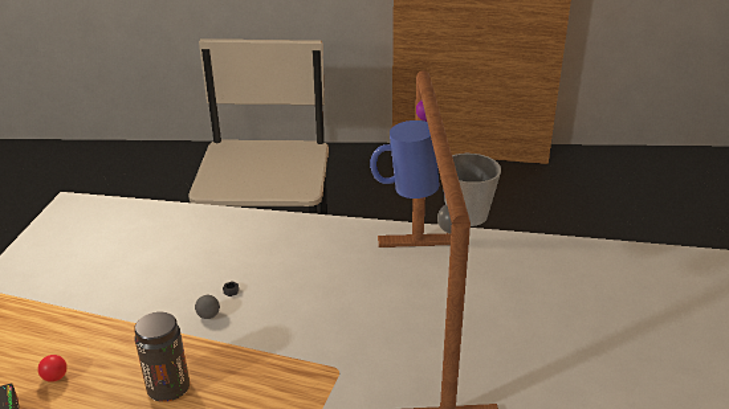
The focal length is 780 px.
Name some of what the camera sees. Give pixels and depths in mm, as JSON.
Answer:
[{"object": "cup", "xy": [481, 191], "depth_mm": 1145}, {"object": "ball", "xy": [207, 306], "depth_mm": 1369}, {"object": "mug", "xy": [410, 160], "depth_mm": 1232}]

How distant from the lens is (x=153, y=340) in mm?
1158

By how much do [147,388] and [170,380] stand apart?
0.045 metres

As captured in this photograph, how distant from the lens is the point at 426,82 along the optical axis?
1338 millimetres

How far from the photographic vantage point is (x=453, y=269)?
3.353 feet

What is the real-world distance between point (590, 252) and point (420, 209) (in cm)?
35.7

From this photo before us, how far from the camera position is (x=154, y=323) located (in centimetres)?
118.2

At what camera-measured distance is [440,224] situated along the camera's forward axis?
3.483 feet

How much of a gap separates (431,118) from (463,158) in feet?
0.268

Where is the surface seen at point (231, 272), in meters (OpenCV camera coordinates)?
(-0.254, 0.130, 1.509)

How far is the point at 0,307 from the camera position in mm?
1429

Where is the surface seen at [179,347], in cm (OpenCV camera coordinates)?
(-27.9, 21.7, 119.4)

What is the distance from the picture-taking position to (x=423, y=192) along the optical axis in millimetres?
1264

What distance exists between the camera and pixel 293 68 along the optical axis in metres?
2.757

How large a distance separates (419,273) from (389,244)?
0.335 ft
